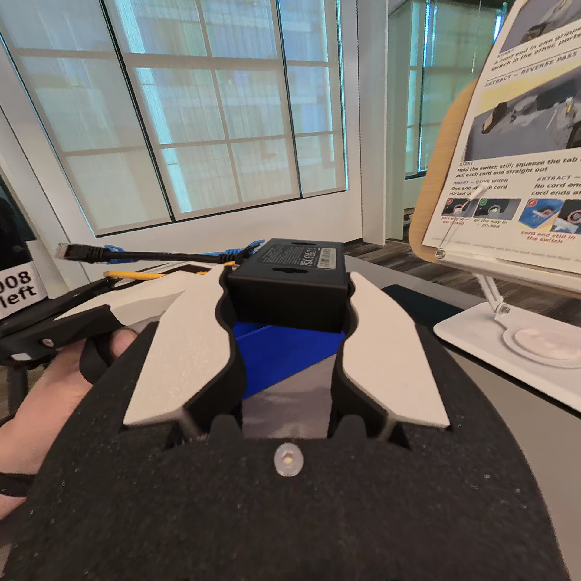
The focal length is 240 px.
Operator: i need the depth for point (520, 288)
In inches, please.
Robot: 71.9 inches
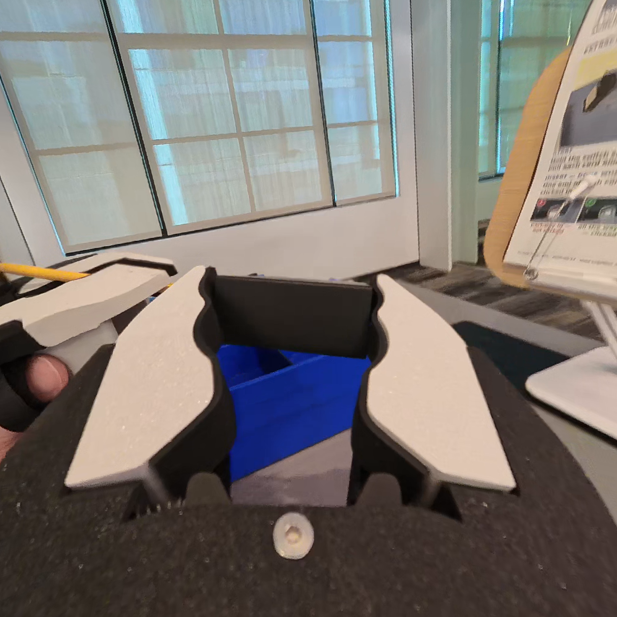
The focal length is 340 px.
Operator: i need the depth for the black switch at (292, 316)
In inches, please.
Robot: 4.4 inches
